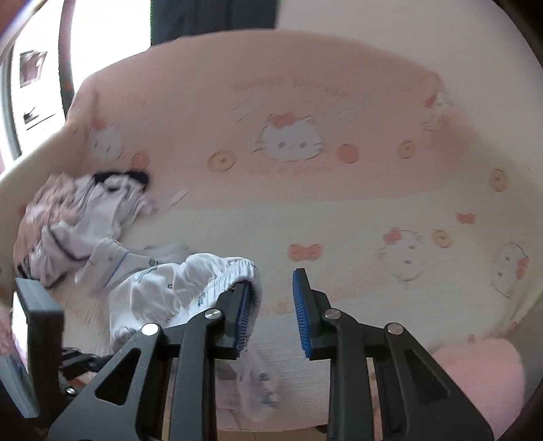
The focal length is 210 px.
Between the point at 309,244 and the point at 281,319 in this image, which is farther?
the point at 309,244

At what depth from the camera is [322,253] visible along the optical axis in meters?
0.330

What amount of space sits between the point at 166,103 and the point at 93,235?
0.416 meters

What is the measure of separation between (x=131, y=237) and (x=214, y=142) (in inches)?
12.82

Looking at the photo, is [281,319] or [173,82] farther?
[173,82]

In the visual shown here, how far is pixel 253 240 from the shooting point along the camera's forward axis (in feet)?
1.153

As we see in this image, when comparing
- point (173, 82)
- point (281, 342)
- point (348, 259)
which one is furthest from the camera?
point (173, 82)

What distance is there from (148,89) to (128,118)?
0.372 ft

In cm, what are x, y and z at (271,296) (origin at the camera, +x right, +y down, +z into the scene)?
(0.1, 9.5, 27.3)

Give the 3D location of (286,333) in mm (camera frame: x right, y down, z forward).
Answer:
(19, 131, 233)

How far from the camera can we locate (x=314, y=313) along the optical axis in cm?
7.9

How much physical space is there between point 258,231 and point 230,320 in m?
0.293

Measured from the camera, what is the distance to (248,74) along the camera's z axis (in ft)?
1.452

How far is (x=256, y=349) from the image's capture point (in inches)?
8.50

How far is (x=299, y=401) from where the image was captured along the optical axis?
16.5 cm

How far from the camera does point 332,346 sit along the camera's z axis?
0.063 m

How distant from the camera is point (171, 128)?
502 millimetres
